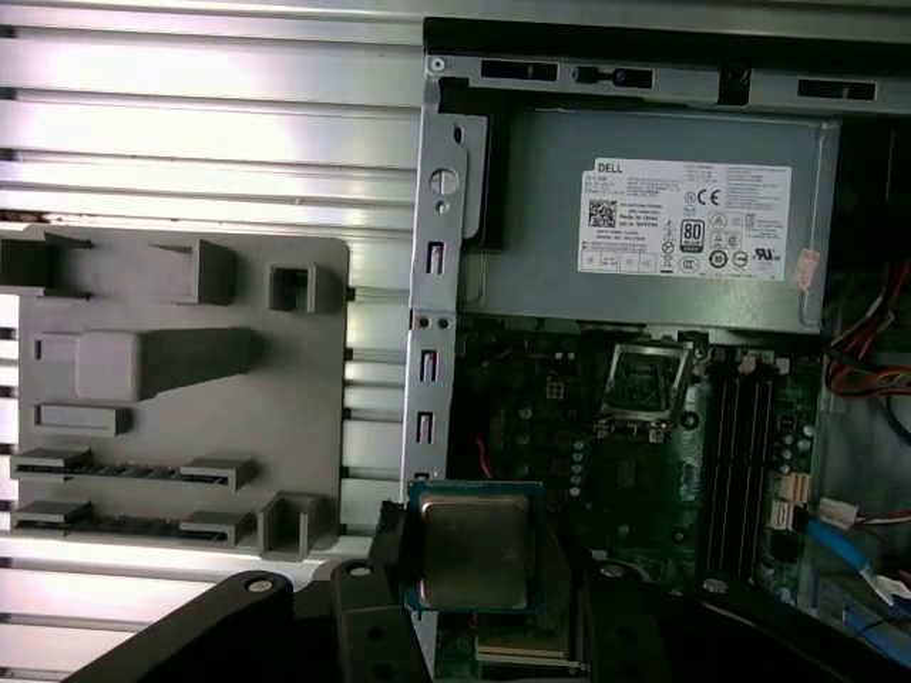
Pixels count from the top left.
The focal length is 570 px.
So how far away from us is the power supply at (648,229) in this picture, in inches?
Around 8.3 inches.
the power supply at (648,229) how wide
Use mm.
Around 78 millimeters.
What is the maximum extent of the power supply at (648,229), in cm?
Around 12.0 centimeters.
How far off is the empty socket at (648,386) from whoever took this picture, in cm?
Around 35.4 centimeters.
